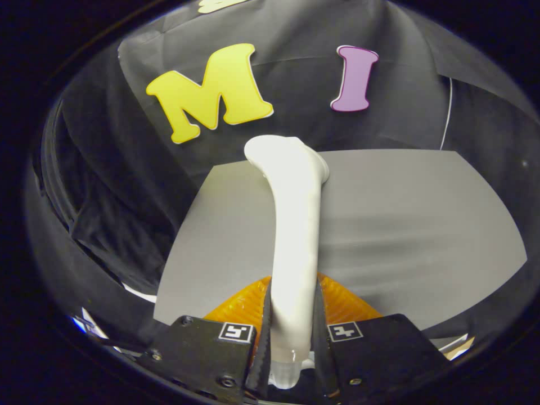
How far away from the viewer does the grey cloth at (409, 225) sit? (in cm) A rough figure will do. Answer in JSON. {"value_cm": 14}
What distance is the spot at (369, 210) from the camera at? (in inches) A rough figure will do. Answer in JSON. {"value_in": 7}
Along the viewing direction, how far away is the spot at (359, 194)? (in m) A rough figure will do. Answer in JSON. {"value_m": 0.19}
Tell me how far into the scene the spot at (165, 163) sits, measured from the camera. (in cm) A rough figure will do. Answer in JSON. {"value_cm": 22}
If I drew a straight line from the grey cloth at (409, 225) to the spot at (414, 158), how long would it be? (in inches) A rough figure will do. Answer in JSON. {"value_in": 6}
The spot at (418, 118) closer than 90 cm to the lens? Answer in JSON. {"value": true}
